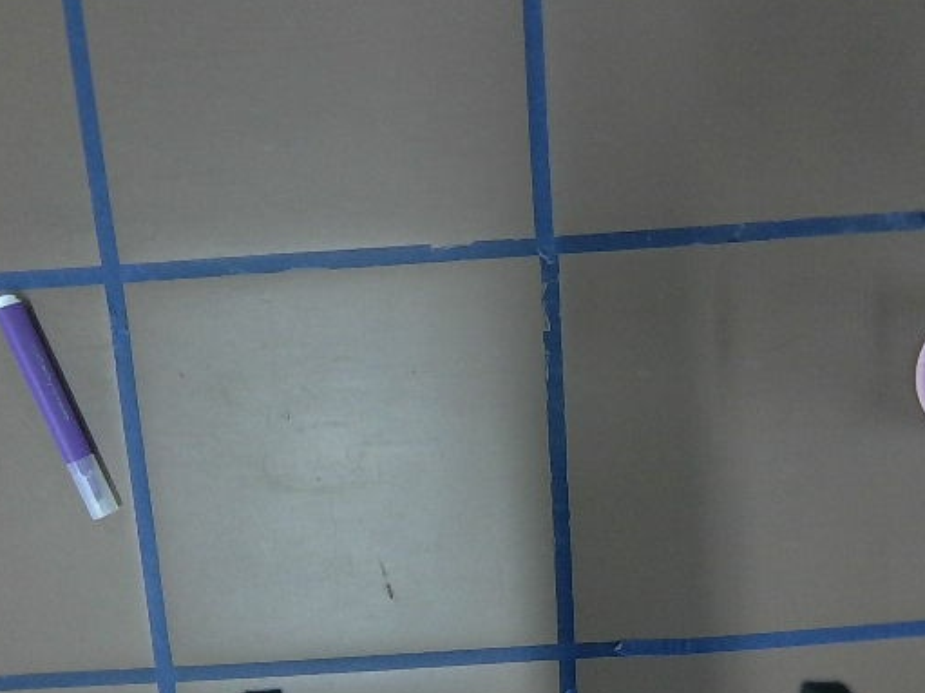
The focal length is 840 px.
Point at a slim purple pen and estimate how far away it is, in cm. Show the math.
Pixel: (15, 317)
Endpoints: (4, 296), (108, 515)
Size in pixels = sqrt((108 - 4)**2 + (515 - 296)**2) = 242 px
True size ~ 13.4 cm
Distance = focal length * true size / size in pixels = 840 * 13.4 / 242 = 46.5 cm
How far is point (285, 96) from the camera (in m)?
0.448
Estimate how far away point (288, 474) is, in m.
0.484
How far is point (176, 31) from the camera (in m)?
0.443
